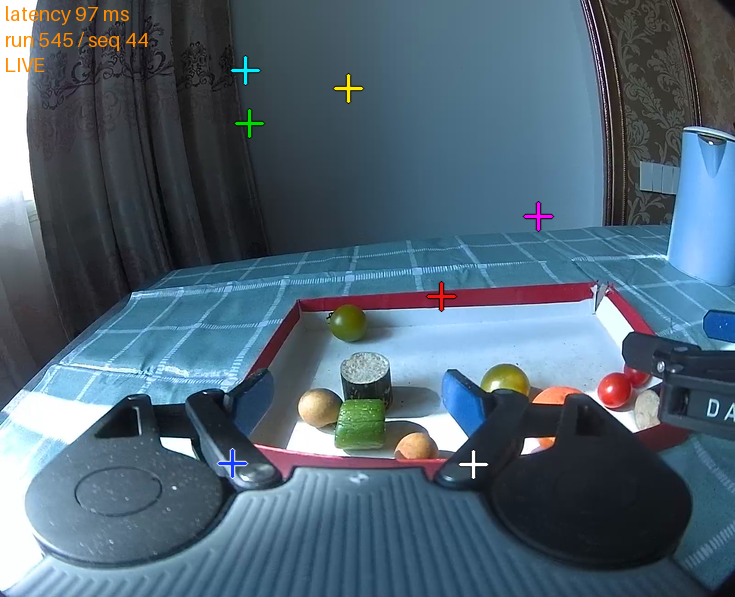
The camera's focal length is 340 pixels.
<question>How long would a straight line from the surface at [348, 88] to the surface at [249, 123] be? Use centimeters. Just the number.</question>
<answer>41.3</answer>
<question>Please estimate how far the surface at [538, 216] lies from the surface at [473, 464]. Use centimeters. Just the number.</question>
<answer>111.6</answer>
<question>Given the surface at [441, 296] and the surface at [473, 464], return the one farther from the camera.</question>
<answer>surface at [441, 296]</answer>
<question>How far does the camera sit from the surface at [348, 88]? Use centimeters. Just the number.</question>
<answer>100.5</answer>
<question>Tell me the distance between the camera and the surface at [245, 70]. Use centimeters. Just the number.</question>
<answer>106.4</answer>
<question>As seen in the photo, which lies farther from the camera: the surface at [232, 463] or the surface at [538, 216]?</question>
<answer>surface at [538, 216]</answer>
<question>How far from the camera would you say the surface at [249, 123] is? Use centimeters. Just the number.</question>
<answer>115.2</answer>
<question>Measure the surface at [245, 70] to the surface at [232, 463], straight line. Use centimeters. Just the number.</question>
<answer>139.1</answer>
